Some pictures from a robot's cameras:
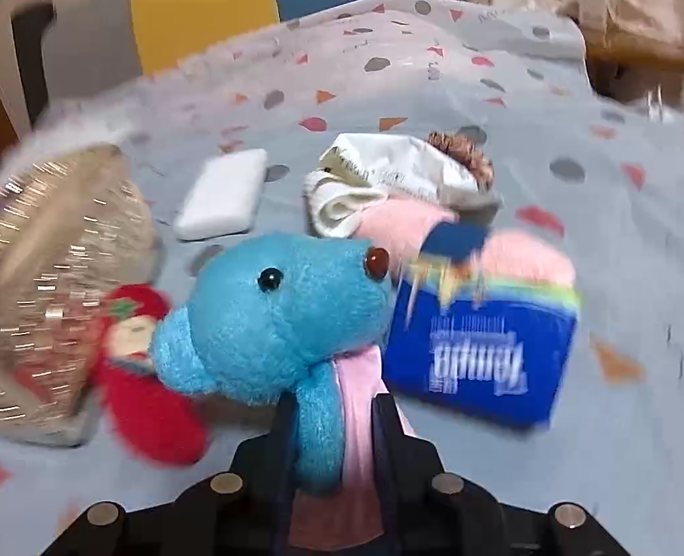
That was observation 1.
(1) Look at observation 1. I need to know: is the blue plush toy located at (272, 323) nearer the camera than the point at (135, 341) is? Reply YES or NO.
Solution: YES.
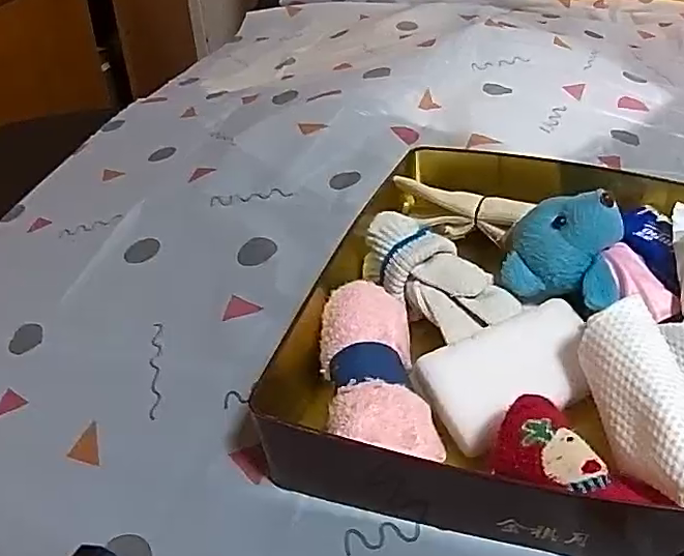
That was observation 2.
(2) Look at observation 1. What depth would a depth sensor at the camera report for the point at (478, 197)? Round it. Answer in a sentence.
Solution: The estimated depth of the point at (478, 197) from the camera is 21 cm.
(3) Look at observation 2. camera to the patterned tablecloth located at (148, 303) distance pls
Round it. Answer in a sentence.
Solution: Relative to the camera, the patterned tablecloth located at (148, 303) sits at a depth of 45 cm.
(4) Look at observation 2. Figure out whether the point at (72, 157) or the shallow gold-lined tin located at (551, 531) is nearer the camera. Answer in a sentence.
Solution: Out of the shallow gold-lined tin located at (551, 531) and the point at (72, 157), closest to the camera is the shallow gold-lined tin located at (551, 531).
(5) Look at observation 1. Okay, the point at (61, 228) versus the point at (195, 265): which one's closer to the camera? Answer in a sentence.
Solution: Of the point at (61, 228) and the point at (195, 265), the one in front from the camera's view is the point at (61, 228).
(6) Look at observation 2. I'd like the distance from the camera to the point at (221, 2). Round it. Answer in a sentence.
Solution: The point at (221, 2) lies at roughly 154 cm from the camera.
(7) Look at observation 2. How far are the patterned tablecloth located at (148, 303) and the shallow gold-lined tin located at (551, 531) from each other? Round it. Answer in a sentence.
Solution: A straight line from the patterned tablecloth located at (148, 303) to the shallow gold-lined tin located at (551, 531) would be 32 cm long.
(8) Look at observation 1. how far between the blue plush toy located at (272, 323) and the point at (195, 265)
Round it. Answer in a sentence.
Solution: The distance separating the blue plush toy located at (272, 323) and the point at (195, 265) is roughly 19 cm.
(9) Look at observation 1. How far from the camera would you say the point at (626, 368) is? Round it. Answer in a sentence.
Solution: From where the picture was taken, the point at (626, 368) is about 16 cm away.
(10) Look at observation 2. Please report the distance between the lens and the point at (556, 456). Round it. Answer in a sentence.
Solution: The point at (556, 456) lies at roughly 25 cm from the camera.
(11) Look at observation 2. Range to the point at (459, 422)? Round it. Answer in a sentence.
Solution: The camera is separated from the point at (459, 422) by 30 cm.
